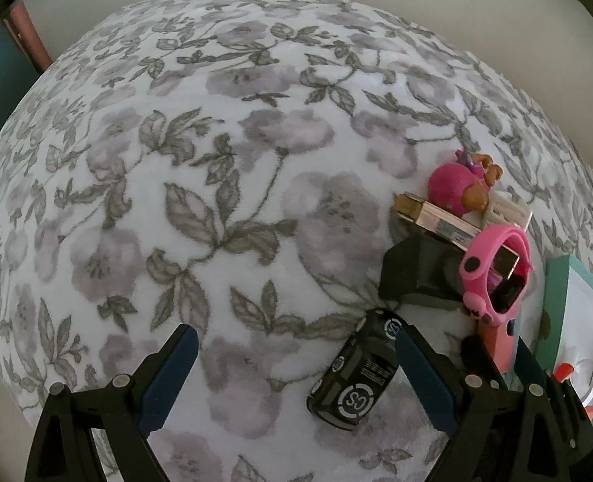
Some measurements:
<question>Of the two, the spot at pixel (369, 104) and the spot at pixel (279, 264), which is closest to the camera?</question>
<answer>The spot at pixel (279, 264).</answer>
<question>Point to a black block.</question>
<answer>(417, 271)</answer>
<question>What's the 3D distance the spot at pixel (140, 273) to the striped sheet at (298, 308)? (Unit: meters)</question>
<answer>Can't see any striped sheet.</answer>
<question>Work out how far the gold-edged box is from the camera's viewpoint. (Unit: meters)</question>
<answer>0.130 m.</answer>
